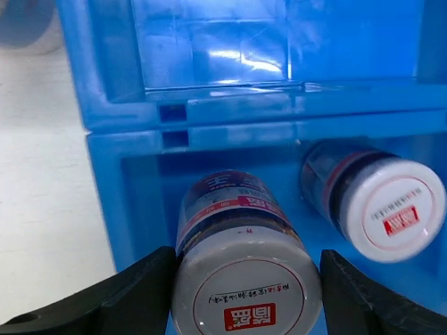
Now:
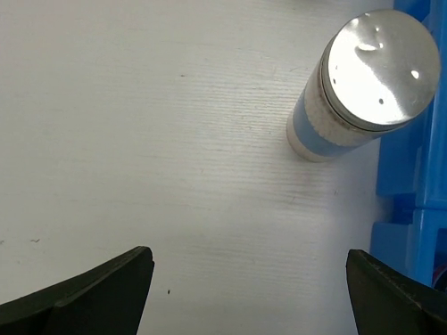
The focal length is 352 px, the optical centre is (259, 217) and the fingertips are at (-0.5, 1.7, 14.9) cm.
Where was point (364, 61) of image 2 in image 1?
out of view
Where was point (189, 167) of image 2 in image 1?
out of view
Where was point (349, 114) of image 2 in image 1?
out of view
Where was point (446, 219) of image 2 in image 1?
[127, 143]
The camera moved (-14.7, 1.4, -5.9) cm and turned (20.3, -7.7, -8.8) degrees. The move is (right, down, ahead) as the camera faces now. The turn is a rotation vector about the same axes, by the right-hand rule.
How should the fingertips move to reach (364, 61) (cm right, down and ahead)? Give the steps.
In image 1: out of view, so can't triangulate
Estimated depth ≈ 17.0 cm
Right of the camera = (x - centre x) * depth / focal length = (364 - 259) * 17.0 / 352 = 5.1 cm
Down from the camera = (y - centre y) * depth / focal length = (61 - 217) * 17.0 / 352 = -7.5 cm
Offset = (right, down, depth) - fingertips = (5.1, -7.5, 17.0) - (-0.5, 1.7, 14.9) = (5.6, -9.2, 2.1) cm
Between the fingers? no
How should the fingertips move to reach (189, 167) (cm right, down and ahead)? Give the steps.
In image 1: out of view, so can't triangulate
Estimated depth ≈ 31.3 cm
Right of the camera = (x - centre x) * depth / focal length = (189 - 259) * 31.3 / 352 = -6.2 cm
Down from the camera = (y - centre y) * depth / focal length = (167 - 217) * 31.3 / 352 = -4.4 cm
Offset = (right, down, depth) - fingertips = (-6.2, -4.4, 31.3) - (-0.5, 1.7, 14.9) = (-5.7, -6.1, 16.4) cm
Between the fingers? no
